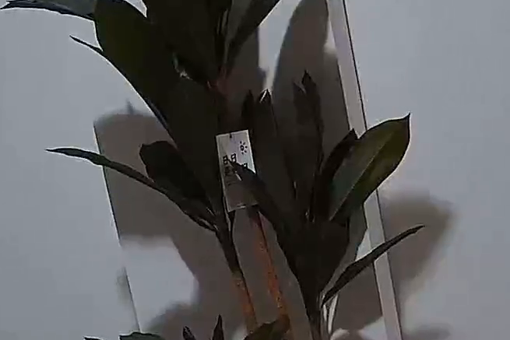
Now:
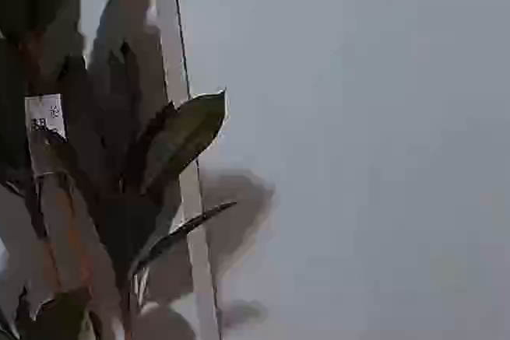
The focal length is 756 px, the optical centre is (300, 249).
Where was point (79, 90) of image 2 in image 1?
[265, 125]
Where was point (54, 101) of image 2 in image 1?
[243, 137]
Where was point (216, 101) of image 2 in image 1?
[399, 126]
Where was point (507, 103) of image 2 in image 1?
out of view
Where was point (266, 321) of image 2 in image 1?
out of view
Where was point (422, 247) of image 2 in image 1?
out of view
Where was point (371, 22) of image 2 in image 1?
out of view
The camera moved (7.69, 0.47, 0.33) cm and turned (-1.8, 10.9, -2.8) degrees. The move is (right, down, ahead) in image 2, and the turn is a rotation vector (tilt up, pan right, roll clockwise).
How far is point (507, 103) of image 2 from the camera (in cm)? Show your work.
Match in image 1: out of view, so can't triangulate
Depth ≈ 150.1 cm
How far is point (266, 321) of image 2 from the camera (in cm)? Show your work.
Match in image 1: out of view, so can't triangulate
Depth ≈ 164.2 cm
